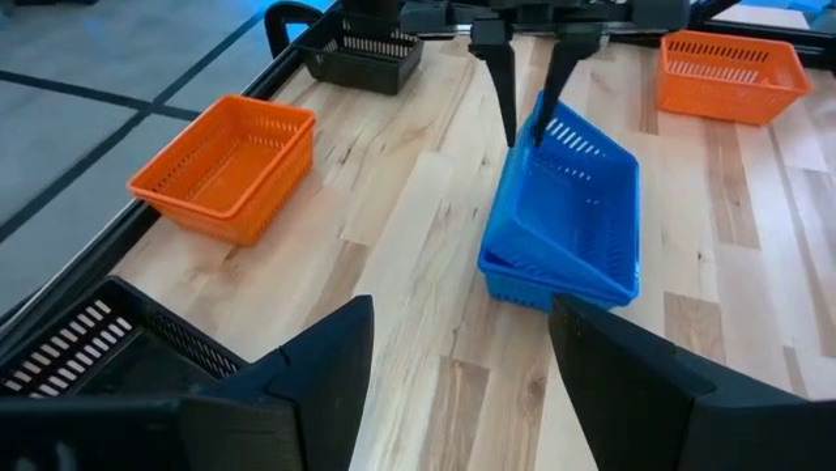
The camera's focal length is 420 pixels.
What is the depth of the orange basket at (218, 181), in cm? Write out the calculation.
Actual span ≈ 12.1 cm
Opposite edges: (188, 127), (284, 199)
Span in pixels = √((284 − 188)² + (199 − 127)²) = 120 px
Distance from the camera = focal length × actual span ÷ span in pixels = 420 × 12.1 ÷ 120 = 42.4 cm
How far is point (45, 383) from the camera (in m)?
0.304
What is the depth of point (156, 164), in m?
0.390
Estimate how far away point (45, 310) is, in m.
0.351
